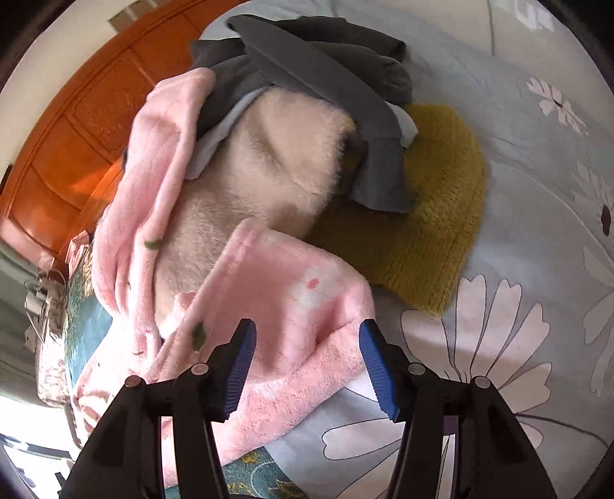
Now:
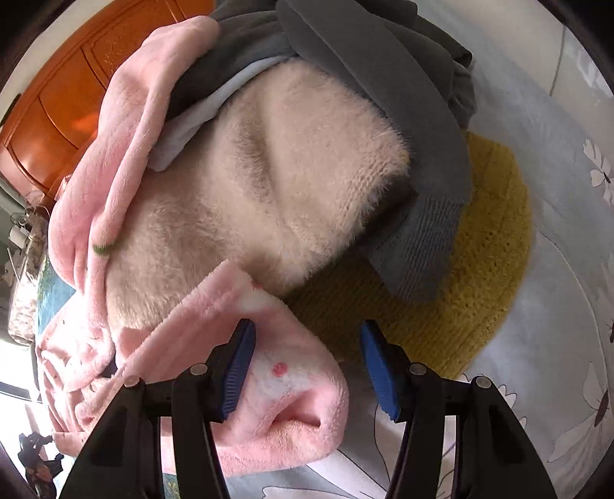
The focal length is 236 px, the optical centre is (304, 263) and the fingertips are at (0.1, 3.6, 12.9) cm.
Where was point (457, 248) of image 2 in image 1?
[423, 185]
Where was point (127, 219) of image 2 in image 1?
[172, 218]
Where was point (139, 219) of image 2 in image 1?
[182, 216]
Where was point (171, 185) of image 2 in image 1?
[205, 186]
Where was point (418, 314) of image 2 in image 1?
[408, 236]
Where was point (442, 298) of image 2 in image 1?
[421, 220]
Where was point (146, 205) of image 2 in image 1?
[187, 204]
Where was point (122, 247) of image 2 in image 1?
[170, 240]
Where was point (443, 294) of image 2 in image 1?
[422, 217]
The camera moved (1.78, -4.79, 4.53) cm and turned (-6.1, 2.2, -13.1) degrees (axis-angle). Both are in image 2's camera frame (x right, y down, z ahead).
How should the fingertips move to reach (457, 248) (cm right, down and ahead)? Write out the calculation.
Same point in image 1: (423, 185)
Lens distortion: too large to triangulate
Estimated depth ~ 13.8 cm
Right of the camera ~ 10.5 cm
Down from the camera ~ -1.1 cm
From the fingertips = (right, down, depth) - fingertips = (10.5, -1.1, 13.8) - (0.1, 3.6, 12.9) = (10.4, -4.7, 0.9) cm
Would closing now pinch that exact spot? no
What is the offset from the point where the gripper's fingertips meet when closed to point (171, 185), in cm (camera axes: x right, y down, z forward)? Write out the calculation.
Same point in image 1: (205, 186)
Lens distortion: too large to triangulate
Estimated depth ~ 14.0 cm
Right of the camera ~ -9.3 cm
Down from the camera ~ -5.4 cm
From the fingertips = (right, down, depth) - fingertips = (-9.3, -5.4, 14.0) - (0.1, 3.6, 12.9) = (-9.4, -9.0, 1.1) cm
Would closing now pinch that exact spot? no
